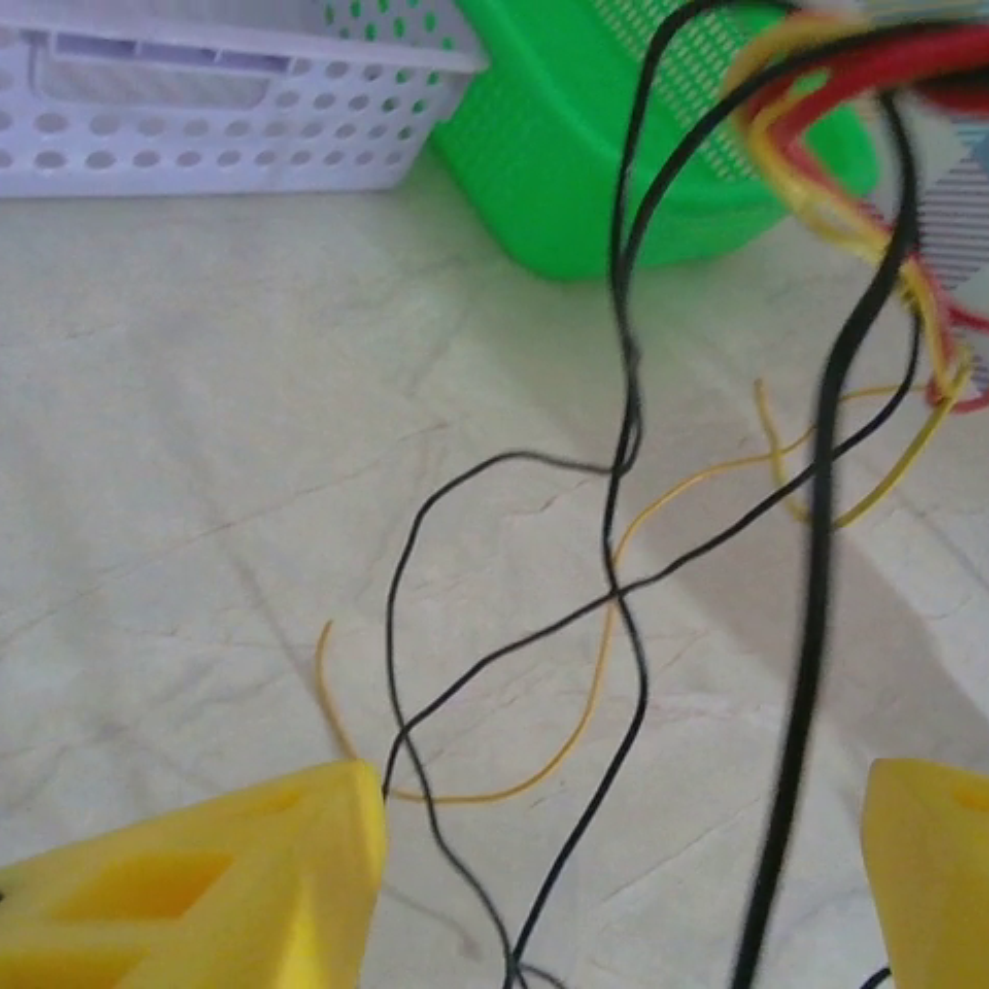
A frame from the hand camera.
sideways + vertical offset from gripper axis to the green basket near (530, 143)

Left: 0.036 meters, then up: 0.057 meters

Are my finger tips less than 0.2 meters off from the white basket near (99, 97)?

Nope

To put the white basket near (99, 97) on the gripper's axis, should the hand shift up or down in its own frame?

Up

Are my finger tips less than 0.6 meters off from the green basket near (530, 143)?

Yep

